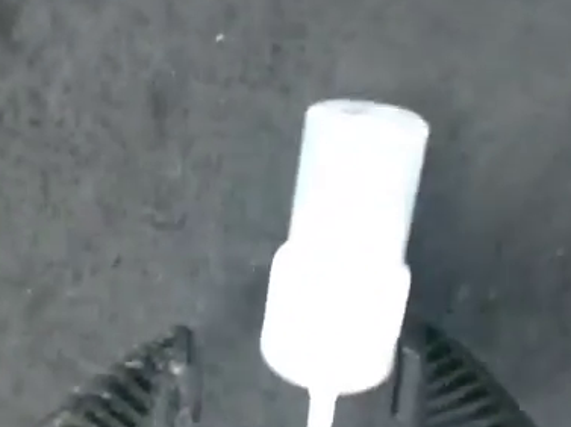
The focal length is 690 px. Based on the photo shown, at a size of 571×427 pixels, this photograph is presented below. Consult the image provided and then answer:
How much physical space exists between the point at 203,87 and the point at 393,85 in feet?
0.096

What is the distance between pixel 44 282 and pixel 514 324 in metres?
0.086

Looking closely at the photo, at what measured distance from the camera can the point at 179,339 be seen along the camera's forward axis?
0.123m

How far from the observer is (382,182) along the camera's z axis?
0.096 metres

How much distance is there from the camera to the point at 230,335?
5.13 inches

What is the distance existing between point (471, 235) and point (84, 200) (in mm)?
67

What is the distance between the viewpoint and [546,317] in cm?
12.4

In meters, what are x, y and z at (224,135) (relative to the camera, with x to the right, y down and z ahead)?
(-0.010, -0.013, 0.112)

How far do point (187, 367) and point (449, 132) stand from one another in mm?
58

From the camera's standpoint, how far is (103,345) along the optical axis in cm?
13.3

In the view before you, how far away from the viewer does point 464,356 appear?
0.370ft

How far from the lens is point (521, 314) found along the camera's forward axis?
124mm

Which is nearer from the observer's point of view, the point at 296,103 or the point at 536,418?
the point at 296,103

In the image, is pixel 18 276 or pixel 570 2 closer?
pixel 570 2

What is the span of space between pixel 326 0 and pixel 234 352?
6.7 centimetres

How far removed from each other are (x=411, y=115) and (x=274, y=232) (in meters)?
0.031

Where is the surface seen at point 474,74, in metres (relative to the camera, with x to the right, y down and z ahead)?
(0.028, -0.020, 0.106)

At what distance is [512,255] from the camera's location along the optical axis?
119 millimetres

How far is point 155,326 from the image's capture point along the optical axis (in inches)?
5.12

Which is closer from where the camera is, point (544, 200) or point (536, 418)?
point (544, 200)

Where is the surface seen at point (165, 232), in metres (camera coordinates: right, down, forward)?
(-0.021, 0.003, 0.121)
